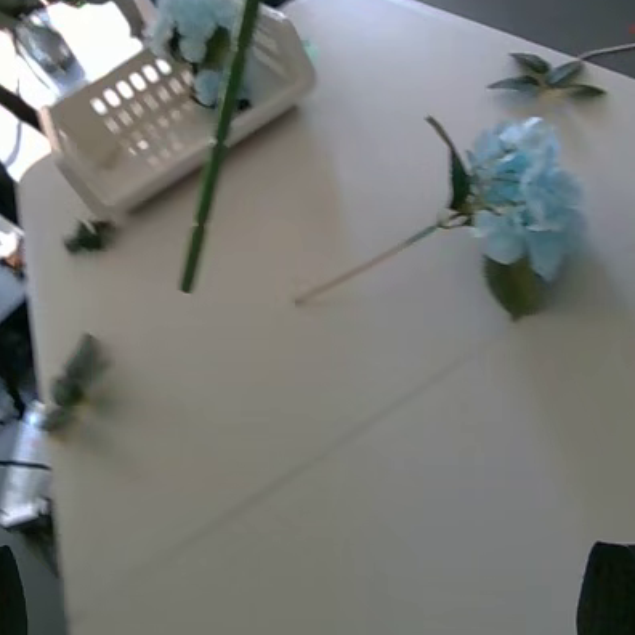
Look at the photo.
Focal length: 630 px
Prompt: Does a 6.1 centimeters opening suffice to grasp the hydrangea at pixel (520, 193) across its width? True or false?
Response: false

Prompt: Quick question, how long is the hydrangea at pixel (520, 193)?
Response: The physical length of the hydrangea at pixel (520, 193) comes to roughly 13.0 centimeters.

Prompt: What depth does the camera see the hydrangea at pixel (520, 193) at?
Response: The hydrangea at pixel (520, 193) sits 51.2 centimeters from the camera.

